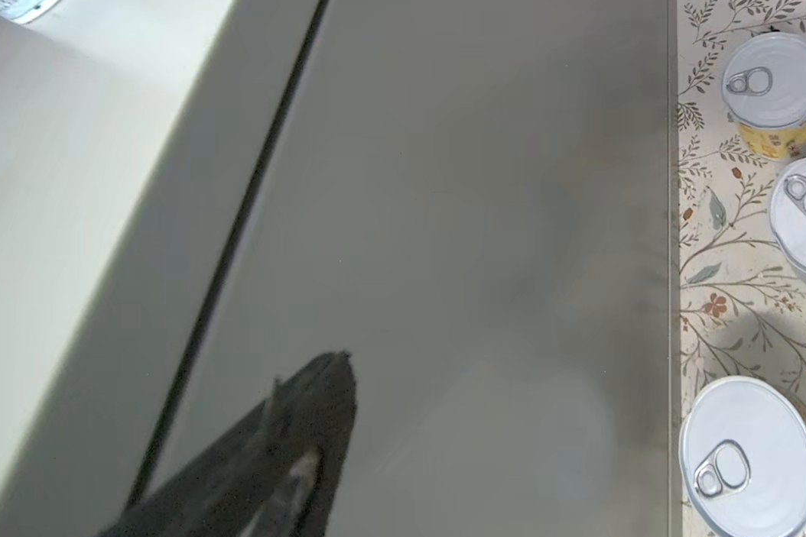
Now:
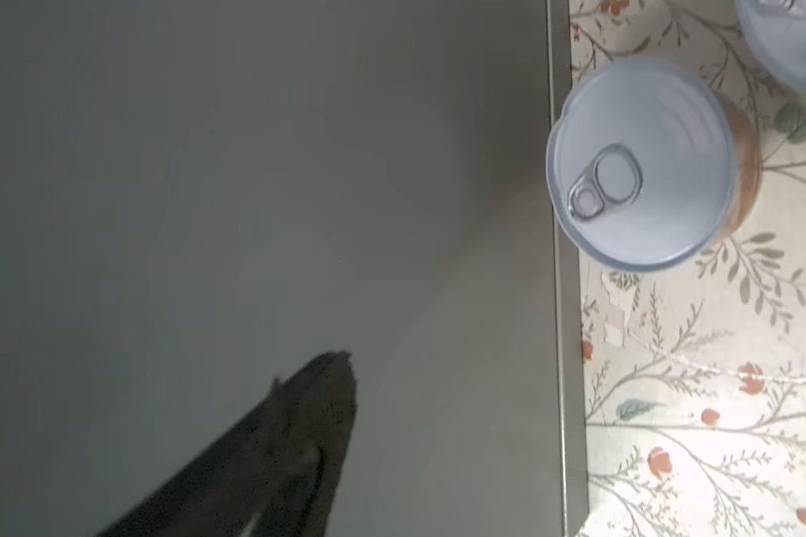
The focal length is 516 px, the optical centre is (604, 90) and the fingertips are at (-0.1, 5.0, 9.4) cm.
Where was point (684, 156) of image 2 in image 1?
[780, 459]
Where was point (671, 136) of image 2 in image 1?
[770, 441]
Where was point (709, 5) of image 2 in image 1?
[787, 324]
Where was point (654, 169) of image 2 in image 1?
[759, 466]
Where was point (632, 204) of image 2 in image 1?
[743, 490]
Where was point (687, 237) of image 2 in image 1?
[783, 526]
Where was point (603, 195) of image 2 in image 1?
[721, 479]
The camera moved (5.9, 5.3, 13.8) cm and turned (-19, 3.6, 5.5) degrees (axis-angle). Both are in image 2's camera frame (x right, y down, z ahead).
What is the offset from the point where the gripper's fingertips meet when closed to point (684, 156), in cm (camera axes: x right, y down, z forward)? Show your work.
In image 1: (780, 459)
Lens distortion: small, but non-square pixels can throw off triangulation
Estimated depth ≈ 18.5 cm
Right of the camera ≈ 2.8 cm
Down from the camera ≈ 2.2 cm
Offset = (right, down, depth) − fingertips = (2.8, 2.2, 18.5) − (-0.1, 5.0, 9.4) = (2.9, -2.8, 9.1) cm
Would closing now pinch that exact spot? no
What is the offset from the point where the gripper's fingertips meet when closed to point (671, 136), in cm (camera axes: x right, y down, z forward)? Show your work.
In image 1: (770, 441)
Lens distortion: small, but non-square pixels can throw off triangulation
Estimated depth ≈ 18.8 cm
Right of the camera = (x − centre x) × depth / focal length = (671 − 604) × 18.8 / 516 = 2.4 cm
Down from the camera = (y − centre y) × depth / focal length = (136 − 90) × 18.8 / 516 = 1.7 cm
Offset = (right, down, depth) − fingertips = (2.4, 1.7, 18.8) − (-0.1, 5.0, 9.4) = (2.5, -3.3, 9.4) cm
Would closing now pinch that exact spot? no
